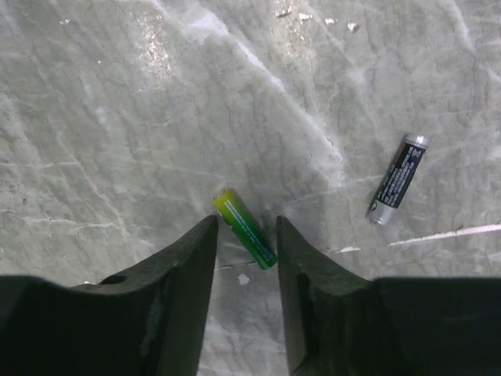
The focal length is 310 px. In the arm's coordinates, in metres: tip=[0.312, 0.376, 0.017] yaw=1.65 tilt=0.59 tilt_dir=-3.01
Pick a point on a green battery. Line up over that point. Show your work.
Green battery: at (228, 204)
Where the gripper would land: (245, 224)
Gap right in the image ≈ -0.007 m
Gap up in the image ≈ 0.011 m
Image right, in the arm's axes = (cos(yaw), sin(yaw)) = (cos(1.65), sin(1.65)) = (-0.079, 0.997)
Image up, in the arm's axes = (-sin(yaw), cos(yaw)) = (-0.997, -0.079)
Move = gap right × image right + gap up × image up = -0.007 × (-0.079, 0.997) + 0.011 × (-0.997, -0.079) = (-0.010, -0.008) m
Target = tip + move = (0.312, 0.376) + (-0.010, -0.008) = (0.302, 0.368) m
Length of the move = √((-0.010)² + (-0.008)²) = 0.013 m
Already lined up (within 0.02 m)? 0.013 < 0.02, so yes
